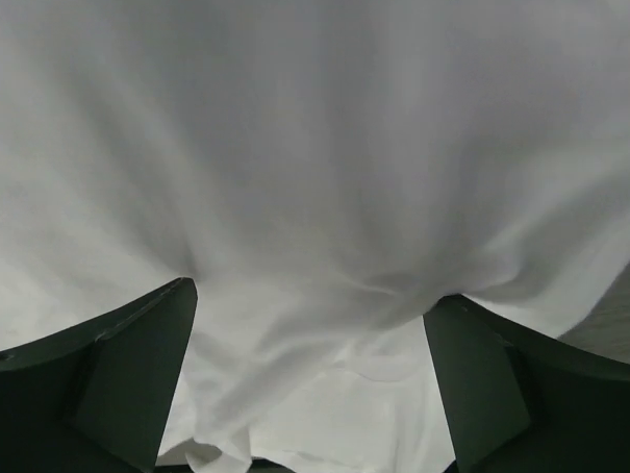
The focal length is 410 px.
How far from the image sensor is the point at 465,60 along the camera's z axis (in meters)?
0.09

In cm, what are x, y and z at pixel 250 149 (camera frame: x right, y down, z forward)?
(-1.8, -2.4, 11.4)

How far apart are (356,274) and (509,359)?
6.8 centimetres

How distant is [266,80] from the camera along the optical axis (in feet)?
0.33

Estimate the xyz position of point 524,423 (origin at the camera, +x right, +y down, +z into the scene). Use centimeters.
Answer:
(4.0, 3.6, 7.7)

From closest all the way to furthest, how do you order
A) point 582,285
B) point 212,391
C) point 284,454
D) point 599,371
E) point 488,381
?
point 599,371, point 488,381, point 582,285, point 212,391, point 284,454

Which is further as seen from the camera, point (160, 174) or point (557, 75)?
point (160, 174)

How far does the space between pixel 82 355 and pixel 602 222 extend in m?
0.14

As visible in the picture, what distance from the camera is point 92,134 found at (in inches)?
4.53

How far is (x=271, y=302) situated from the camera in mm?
161

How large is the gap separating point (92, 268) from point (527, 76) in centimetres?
15.7

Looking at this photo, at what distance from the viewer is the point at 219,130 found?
11.1cm

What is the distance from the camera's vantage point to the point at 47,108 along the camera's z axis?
11.0 cm

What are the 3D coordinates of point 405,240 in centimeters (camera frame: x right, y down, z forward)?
(2.9, 0.1, 13.1)

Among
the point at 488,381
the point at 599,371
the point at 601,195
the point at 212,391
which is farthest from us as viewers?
the point at 212,391

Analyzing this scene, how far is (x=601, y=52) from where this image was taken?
9.0 centimetres

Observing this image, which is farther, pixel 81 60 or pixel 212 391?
pixel 212 391

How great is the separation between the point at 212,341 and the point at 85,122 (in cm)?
10.7

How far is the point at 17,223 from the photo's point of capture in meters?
0.14

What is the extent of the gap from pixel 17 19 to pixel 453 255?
5.30 inches

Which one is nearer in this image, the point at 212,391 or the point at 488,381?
the point at 488,381

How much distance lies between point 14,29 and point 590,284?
18.0 centimetres

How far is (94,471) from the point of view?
83 millimetres
